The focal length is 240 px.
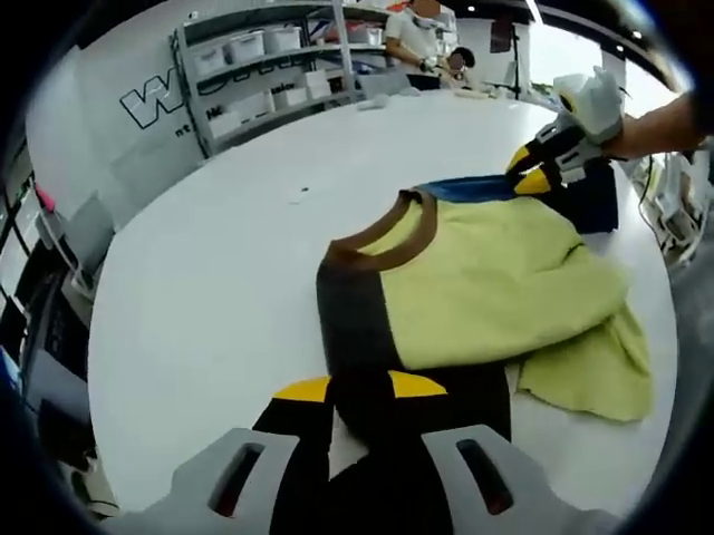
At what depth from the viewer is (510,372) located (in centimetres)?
12.8

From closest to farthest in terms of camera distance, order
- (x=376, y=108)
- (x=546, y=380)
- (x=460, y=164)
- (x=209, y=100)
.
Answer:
(x=546, y=380) < (x=460, y=164) < (x=376, y=108) < (x=209, y=100)

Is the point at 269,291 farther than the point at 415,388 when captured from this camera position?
Yes

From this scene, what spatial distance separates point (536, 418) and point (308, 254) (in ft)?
0.809

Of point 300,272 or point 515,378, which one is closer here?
point 515,378

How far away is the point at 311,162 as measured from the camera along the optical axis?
416 millimetres

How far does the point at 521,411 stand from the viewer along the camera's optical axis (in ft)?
0.354

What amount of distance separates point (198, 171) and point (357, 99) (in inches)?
82.04

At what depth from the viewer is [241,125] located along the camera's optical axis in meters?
1.485

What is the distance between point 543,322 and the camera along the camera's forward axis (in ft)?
0.372

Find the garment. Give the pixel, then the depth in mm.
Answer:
[491, 279], 166 mm

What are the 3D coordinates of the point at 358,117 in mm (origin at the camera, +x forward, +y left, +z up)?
(662, 8, 488)

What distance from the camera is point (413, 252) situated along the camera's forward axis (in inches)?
8.14

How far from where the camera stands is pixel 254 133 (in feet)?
6.331

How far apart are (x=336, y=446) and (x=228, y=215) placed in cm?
34.6

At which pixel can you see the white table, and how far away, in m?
[200, 290], 0.224 m

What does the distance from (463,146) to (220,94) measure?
8.114ft

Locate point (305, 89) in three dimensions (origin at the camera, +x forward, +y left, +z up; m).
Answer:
(1.777, 0.544, 1.721)

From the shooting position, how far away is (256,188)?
1.236 feet
